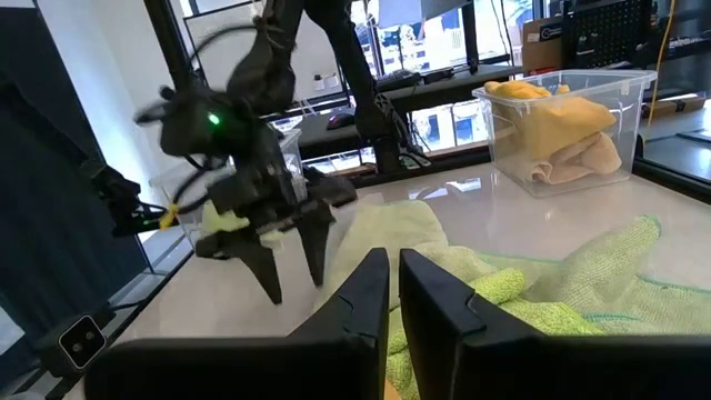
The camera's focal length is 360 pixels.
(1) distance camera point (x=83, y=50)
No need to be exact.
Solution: I'd say 105 inches.
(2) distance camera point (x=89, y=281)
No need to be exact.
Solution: I'd say 92 inches.
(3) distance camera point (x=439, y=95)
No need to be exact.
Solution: I'd say 44 inches.
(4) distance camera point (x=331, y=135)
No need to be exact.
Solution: I'd say 42 inches.
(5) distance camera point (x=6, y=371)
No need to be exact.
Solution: I'd say 73 inches.
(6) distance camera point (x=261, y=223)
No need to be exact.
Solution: I'd say 14 inches.
